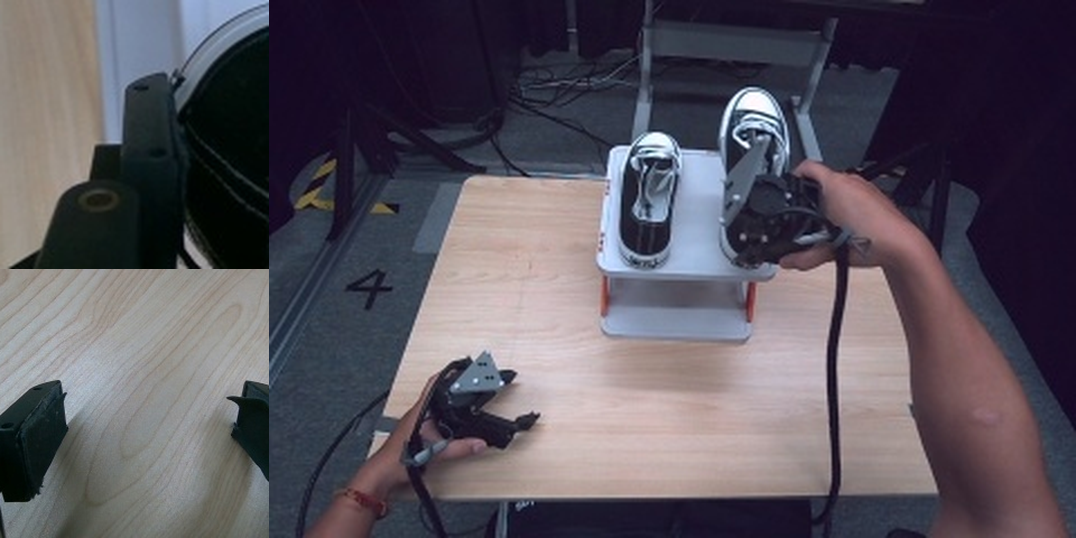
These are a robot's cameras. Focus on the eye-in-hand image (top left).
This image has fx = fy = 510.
The distance between the lens and the spot at [53, 81] is 33.7cm.
The direct distance between the spot at [90, 215] and the spot at [27, 1] works out to 27.9cm.
Comparing the spot at [27, 1] with the spot at [161, 142], the object at greater depth is the spot at [27, 1].
The estimated depth of the spot at [90, 215] from the camera is 7.0cm.
The distance separating the spot at [83, 142] and the spot at [53, 81] is roughly 4.6cm.
The z-distance from the camera to the spot at [50, 88] is 33.7cm.
The spot at [81, 41] is at a depth of 33.6cm.
